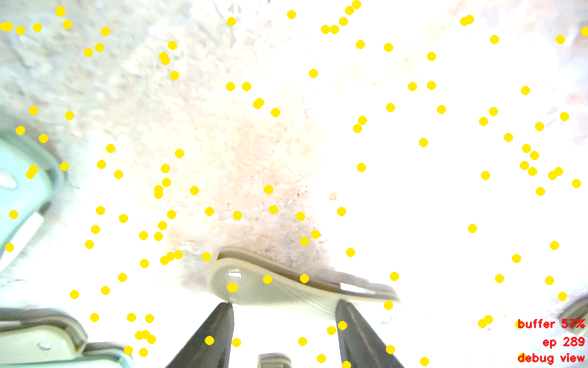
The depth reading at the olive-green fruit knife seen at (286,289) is 9.0 cm.
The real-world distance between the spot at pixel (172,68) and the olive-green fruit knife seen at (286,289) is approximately 8.6 cm.
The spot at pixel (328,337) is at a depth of 11.6 cm.
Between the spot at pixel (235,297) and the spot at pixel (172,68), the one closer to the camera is the spot at pixel (172,68).
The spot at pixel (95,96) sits 6.2 cm from the camera.
